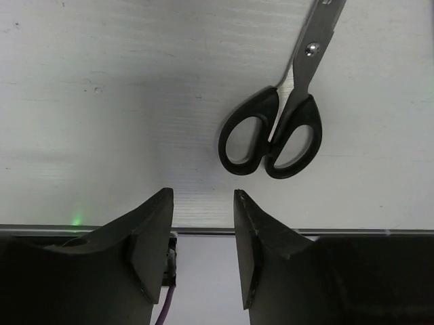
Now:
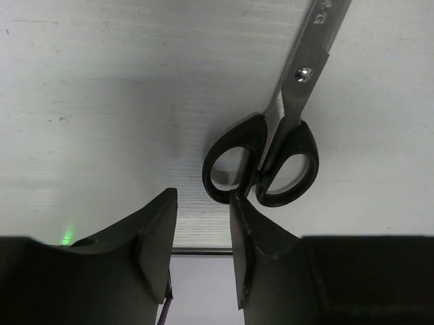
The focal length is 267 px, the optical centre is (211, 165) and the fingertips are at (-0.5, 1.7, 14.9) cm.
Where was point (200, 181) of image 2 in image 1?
[215, 154]
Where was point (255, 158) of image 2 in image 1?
[266, 129]
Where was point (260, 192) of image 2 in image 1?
[269, 163]
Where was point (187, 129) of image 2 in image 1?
[207, 101]
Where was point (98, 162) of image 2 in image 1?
[122, 134]
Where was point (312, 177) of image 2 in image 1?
[315, 149]
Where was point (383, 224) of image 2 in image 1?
[376, 202]
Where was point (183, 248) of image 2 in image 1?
[191, 228]
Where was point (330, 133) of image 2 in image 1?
[332, 107]
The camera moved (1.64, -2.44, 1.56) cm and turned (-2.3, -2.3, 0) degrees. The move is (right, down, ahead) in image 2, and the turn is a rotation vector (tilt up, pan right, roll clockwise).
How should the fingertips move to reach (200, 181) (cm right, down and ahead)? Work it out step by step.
Match in image 1: (215, 154)
Lens distortion: small
Corrected for the turn = (215, 154) rotated by (2.3, 2.3, 0) degrees = (226, 143)
Disparity in y = 143 - 181 = -38 px
Pixels from centre = 143 - 165 = -22 px
Depth = (focal length × move down - pixels from centre × move ahead) / disparity = (267 × (-2.44) - (-22) × 1.56) / (-38) = (-651.48 - (-34.32)) / (-38) = -617.16 / (-38) = 16.2 cm
Right of the camera = (x - centre x) × depth / focal length = (200 - 211) × 16.2 / 267 = -0.7 cm
Down from the camera = (y - centre y) × depth / focal length = (181 - 165) × 16.2 / 267 = 1.0 cm
Offset = (right, down, depth) - fingertips = (-0.7, 1.0, 16.2) - (-0.5, 1.7, 14.9) = (-0.2, -0.7, 1.3) cm
Between the fingers? maybe
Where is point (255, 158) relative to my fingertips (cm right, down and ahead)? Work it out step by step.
Match in image 1: (266, 129)
Lens distortion: small
Corrected for the turn = (266, 129) rotated by (2.3, 2.3, 0) degrees = (278, 118)
Disparity in y = 118 - 158 = -40 px
Pixels from centre = 118 - 165 = -47 px
Depth = (focal length × move down - pixels from centre × move ahead) / disparity = (267 × (-2.44) - (-47) × 1.56) / (-40) = (-651.48 - (-73.32)) / (-40) = -578.16 / (-40) = 14.5 cm
Right of the camera = (x - centre x) × depth / focal length = (255 - 211) × 14.5 / 267 = 2.4 cm
Down from the camera = (y - centre y) × depth / focal length = (158 - 165) × 14.5 / 267 = -0.4 cm
Offset = (right, down, depth) - fingertips = (2.4, -0.4, 14.5) - (-0.5, 1.7, 14.9) = (2.9, -2.1, -0.4) cm
Between the fingers? maybe
